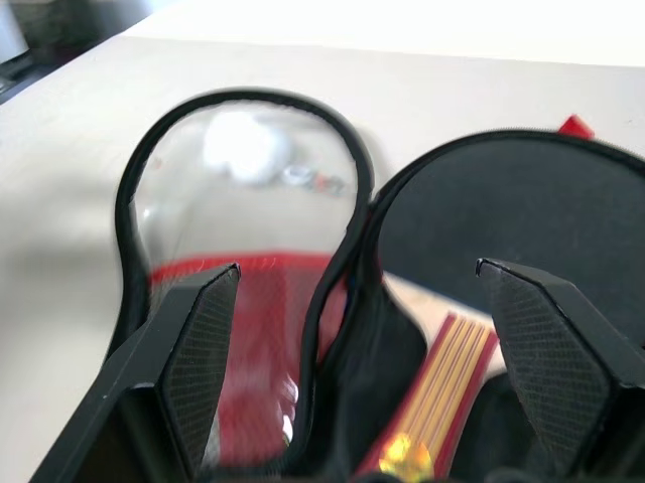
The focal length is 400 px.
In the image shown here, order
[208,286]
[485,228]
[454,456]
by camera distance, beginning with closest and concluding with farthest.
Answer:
[208,286] < [454,456] < [485,228]

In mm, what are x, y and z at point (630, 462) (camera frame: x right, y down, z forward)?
(48, 34, 61)

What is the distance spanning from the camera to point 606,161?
269 mm

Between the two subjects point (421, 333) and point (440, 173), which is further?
point (440, 173)

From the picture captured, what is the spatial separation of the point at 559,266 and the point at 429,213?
0.267ft

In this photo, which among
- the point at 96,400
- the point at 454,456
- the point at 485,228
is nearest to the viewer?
the point at 96,400

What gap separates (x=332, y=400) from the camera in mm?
191

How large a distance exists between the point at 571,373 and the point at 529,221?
20.4 cm

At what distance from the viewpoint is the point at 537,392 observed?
0.080m

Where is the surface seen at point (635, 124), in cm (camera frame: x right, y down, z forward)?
(25.2, -9.3, 31.1)

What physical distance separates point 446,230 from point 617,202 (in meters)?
0.108

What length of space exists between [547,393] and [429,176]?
22.3cm

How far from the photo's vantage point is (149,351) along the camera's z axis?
66mm

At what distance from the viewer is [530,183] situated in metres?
0.269

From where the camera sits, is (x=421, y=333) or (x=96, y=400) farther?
(x=421, y=333)

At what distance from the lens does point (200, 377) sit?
0.075 metres

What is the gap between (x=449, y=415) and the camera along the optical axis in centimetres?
17.2

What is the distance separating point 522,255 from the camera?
0.234 metres

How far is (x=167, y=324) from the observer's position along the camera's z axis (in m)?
0.071

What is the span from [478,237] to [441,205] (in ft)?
0.111

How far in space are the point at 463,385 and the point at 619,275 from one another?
116mm

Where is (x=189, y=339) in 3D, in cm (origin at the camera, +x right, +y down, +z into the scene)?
(-2.3, 1.7, 7.1)
